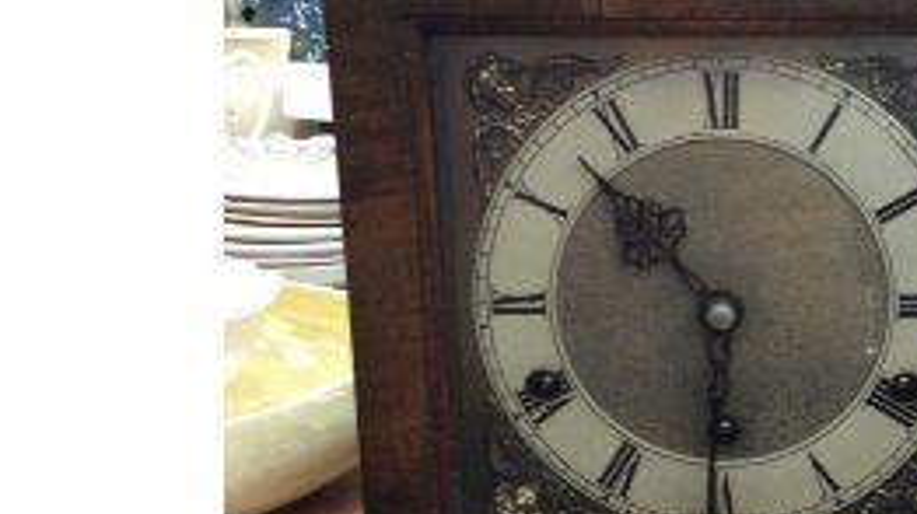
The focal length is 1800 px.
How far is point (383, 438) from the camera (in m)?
0.52
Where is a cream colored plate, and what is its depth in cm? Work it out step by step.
Location: (292, 403)
Endpoints: (260, 512), (323, 288)
Span in pixels = √((323 - 260)² + (512 - 288)²) = 233 px
Real span ≈ 8.0 cm
Depth = focal length × real span / span in pixels = 1800 × 8.0 / 233 = 61.8 cm
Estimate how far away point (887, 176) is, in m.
0.51
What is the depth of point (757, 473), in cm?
53.1
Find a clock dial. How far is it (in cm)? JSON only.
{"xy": [698, 243], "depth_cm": 51.7}
